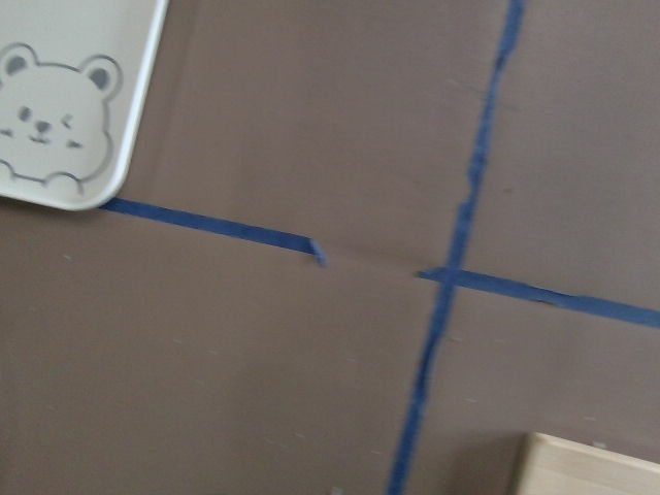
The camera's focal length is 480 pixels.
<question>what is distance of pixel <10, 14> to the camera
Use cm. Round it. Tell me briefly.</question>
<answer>35cm.</answer>
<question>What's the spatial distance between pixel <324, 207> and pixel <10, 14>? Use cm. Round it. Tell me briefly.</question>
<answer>Approximately 27cm.</answer>
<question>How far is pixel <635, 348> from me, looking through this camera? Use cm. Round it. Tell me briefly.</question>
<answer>Estimated at 29cm.</answer>
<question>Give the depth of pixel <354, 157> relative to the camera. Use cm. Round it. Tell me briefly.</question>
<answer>Somewhere near 31cm.</answer>
